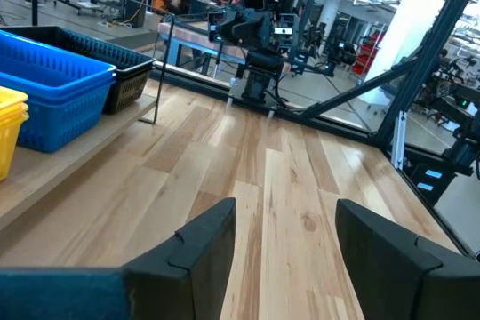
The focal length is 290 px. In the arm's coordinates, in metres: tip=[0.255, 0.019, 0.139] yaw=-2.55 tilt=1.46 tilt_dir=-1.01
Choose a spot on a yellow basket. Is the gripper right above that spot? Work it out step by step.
Yellow basket: at (3, 108)
Spot straight below the gripper: below the image
Offset right in the image: about -0.182 m
Offset up in the image: about 0.097 m
Image right, in the arm's axes = (cos(yaw), sin(yaw)) = (cos(-2.55), sin(-2.55)) = (-0.830, -0.558)
Image up, in the arm's axes = (-sin(yaw), cos(yaw)) = (0.558, -0.830)
Move = offset right * image right + offset up * image up = -0.182 * (-0.830, -0.558) + 0.097 * (0.558, -0.830) = (0.205, 0.021) m
Goal = tip + move = (0.255, 0.019) + (0.205, 0.021) = (0.460, 0.040) m
Length of the move = sqrt(0.205^2 + 0.021^2) = 0.206 m
Lined up (within 0.02 m)? 0.206 >= 0.02, so no
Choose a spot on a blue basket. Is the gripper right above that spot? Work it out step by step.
Blue basket: at (70, 111)
Spot straight below the gripper: below the image
Offset right in the image: about -0.182 m
Offset up in the image: about 0.172 m
Image right, in the arm's axes = (cos(yaw), sin(yaw)) = (cos(-2.55), sin(-2.55)) = (-0.830, -0.558)
Image up, in the arm's axes = (-sin(yaw), cos(yaw)) = (0.558, -0.830)
Move = offset right * image right + offset up * image up = -0.182 * (-0.830, -0.558) + 0.172 * (0.558, -0.830) = (0.247, -0.041) m
Goal = tip + move = (0.255, 0.019) + (0.247, -0.041) = (0.502, -0.022) m
Length of the move = sqrt(0.247^2 + (-0.041)^2) = 0.250 m
Lined up (within 0.02 m)? 0.250 >= 0.02, so no
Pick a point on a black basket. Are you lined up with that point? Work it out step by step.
Black basket: at (117, 52)
Spot straight below the gripper: below the image
Offset right in the image: about -0.230 m
Offset up in the image: about 0.370 m
Image right, in the arm's axes = (cos(yaw), sin(yaw)) = (cos(-2.55), sin(-2.55)) = (-0.830, -0.558)
Image up, in the arm's axes = (-sin(yaw), cos(yaw)) = (0.558, -0.830)
Move = offset right * image right + offset up * image up = -0.230 * (-0.830, -0.558) + 0.370 * (0.558, -0.830) = (0.397, -0.179) m
Goal = tip + move = (0.255, 0.019) + (0.397, -0.179) = (0.652, -0.160) m
Length of the move = sqrt(0.397^2 + (-0.179)^2) = 0.435 m
Lined up (within 0.02 m)? 0.435 >= 0.02, so no
